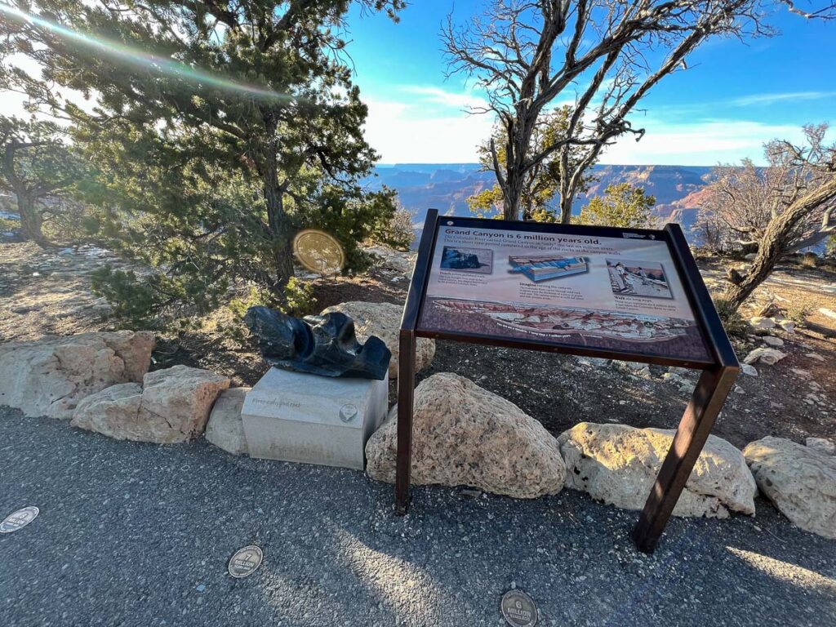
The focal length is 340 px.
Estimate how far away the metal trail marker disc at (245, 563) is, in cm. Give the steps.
Edges: (228, 574), (261, 549)
Physical size: about 28.2 cm
Size in pixels = sqrt((261 - 228)^2 + (574 - 549)^2) = 41 px
Depth = focal length * physical size / size in pixels = 340 * 28.2 / 41 = 233.9 cm
